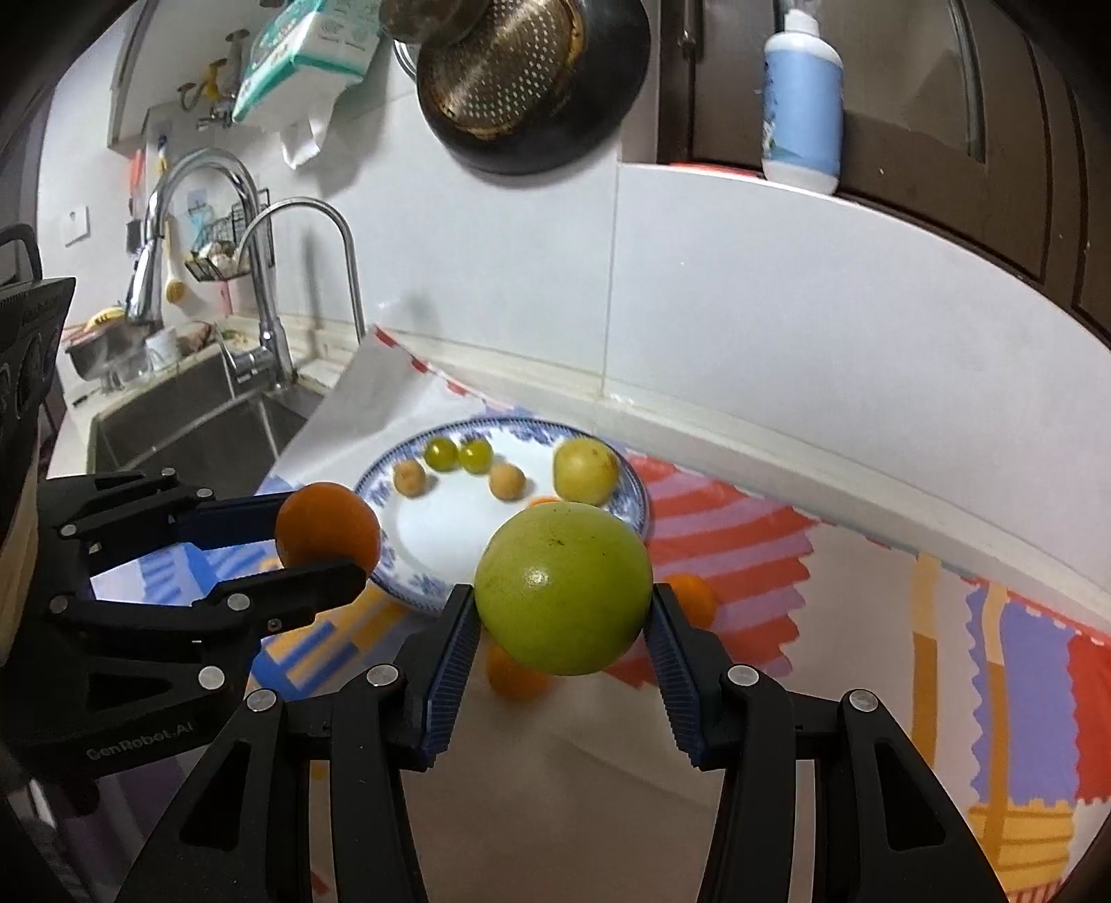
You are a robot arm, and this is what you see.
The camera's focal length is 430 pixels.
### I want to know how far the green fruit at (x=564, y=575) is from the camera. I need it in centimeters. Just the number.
10

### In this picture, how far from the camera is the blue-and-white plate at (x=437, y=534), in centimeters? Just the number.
29

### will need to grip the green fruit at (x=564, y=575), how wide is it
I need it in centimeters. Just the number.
5

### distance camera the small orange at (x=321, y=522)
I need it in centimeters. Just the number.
13

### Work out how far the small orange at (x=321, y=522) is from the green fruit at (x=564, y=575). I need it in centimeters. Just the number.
9

